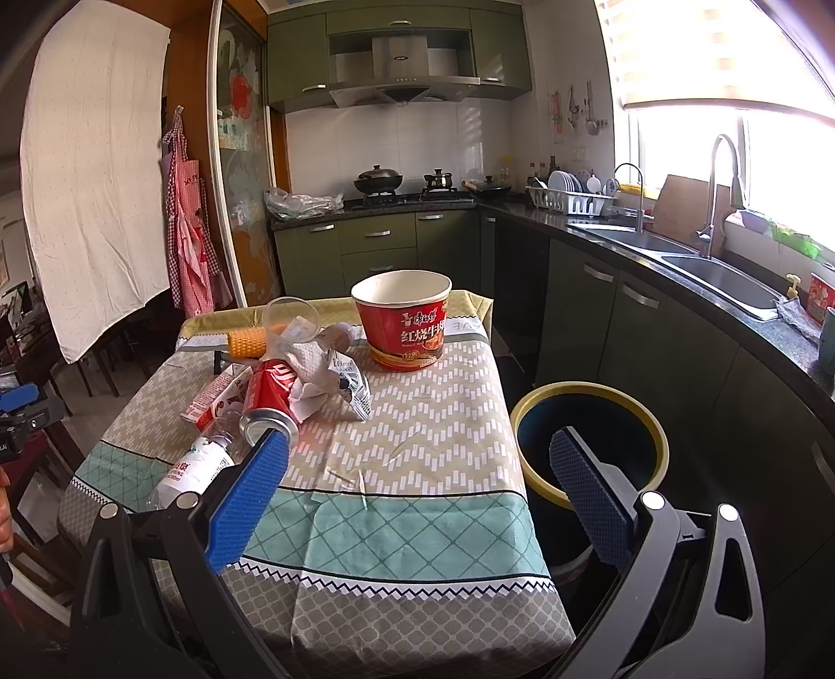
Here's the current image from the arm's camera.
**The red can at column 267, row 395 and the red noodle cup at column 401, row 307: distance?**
approx. 18.2 centimetres

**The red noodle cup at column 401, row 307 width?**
approx. 10.7 centimetres

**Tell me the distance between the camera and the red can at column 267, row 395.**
approx. 30.3 centimetres

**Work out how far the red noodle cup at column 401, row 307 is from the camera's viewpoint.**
approx. 38.1 centimetres

